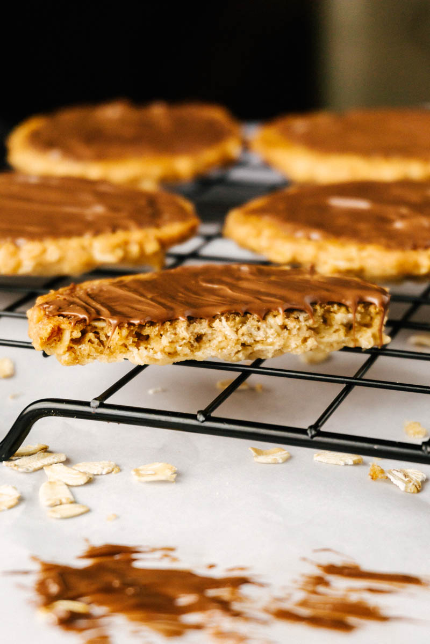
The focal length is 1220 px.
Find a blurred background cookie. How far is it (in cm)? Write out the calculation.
Position in the image: (127, 143)
Edge pixels: (7, 145), (239, 137)
Size in the image = √((239 − 7)² + (145 − 137)²) = 232 px
Actual size ≈ 7.2 cm
Depth = focal length × actual size / size in the image = 1220 × 7.2 / 232 = 37.9 cm
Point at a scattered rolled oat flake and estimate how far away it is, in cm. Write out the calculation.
Position in the image: (35, 461)
Edge pixels: (6, 466), (65, 456)
Size in the image = √((65 − 6)² + (466 − 456)²) = 60 px
Actual size ≈ 1.1 cm
Depth = focal length × actual size / size in the image = 1220 × 1.1 / 60 = 22.4 cm
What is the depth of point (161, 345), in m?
0.219
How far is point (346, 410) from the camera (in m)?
0.237
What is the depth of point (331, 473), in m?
0.216
